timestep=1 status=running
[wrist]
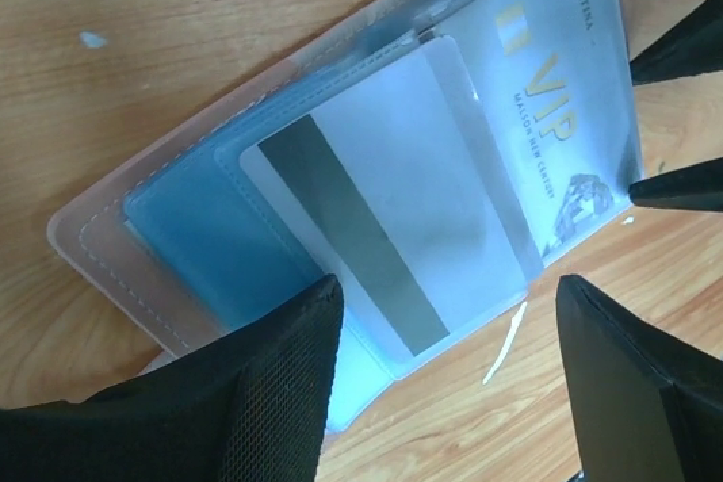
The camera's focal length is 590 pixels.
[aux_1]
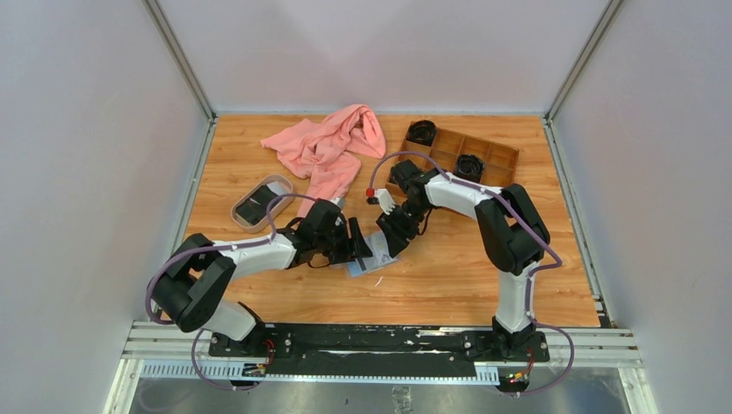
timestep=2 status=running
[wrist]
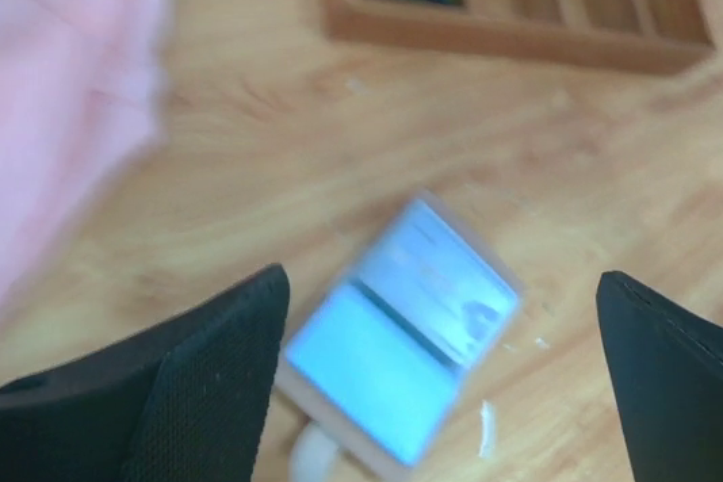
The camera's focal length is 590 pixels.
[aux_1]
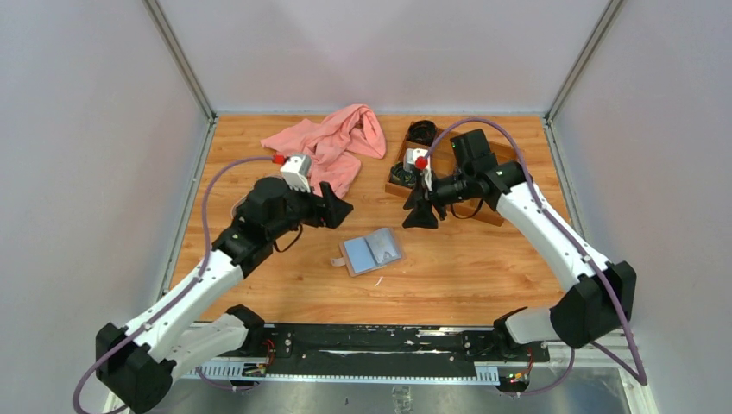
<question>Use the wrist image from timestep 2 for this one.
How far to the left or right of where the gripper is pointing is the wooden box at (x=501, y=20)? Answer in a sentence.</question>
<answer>That's 3.2 centimetres to the right.</answer>
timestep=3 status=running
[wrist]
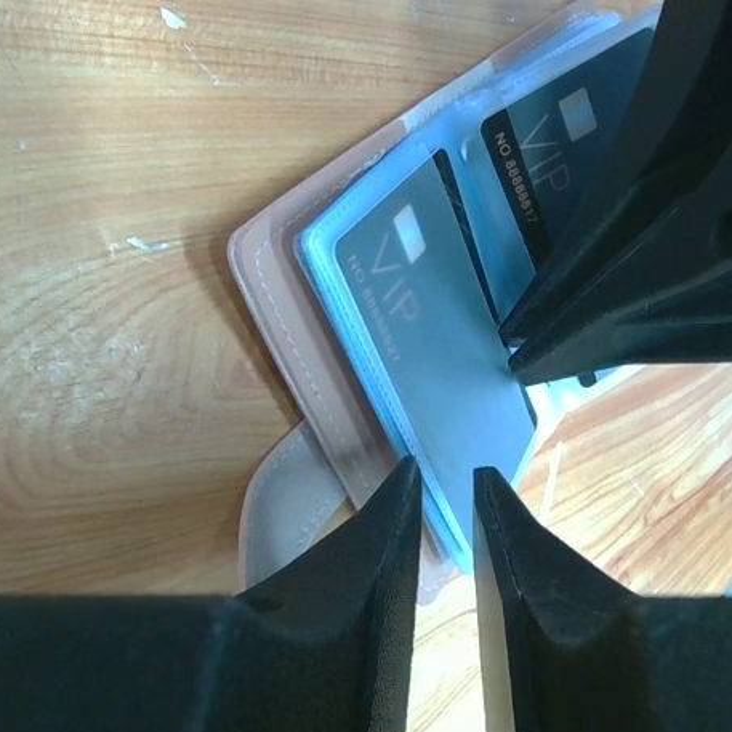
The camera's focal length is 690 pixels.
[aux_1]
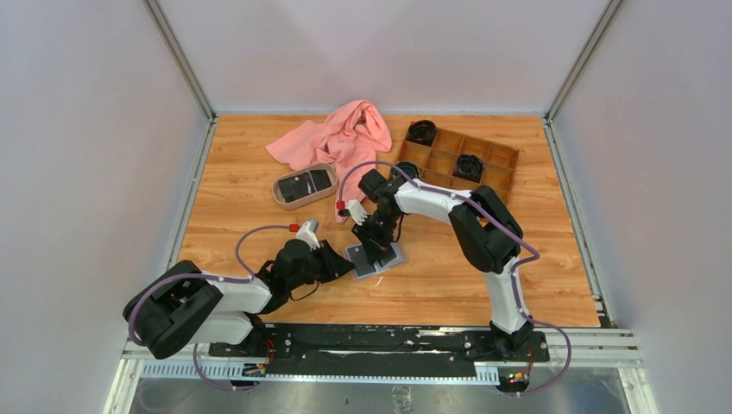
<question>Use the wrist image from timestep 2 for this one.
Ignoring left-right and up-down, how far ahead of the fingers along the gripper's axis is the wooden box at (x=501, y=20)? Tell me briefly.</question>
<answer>Approx. 28.0 centimetres.</answer>
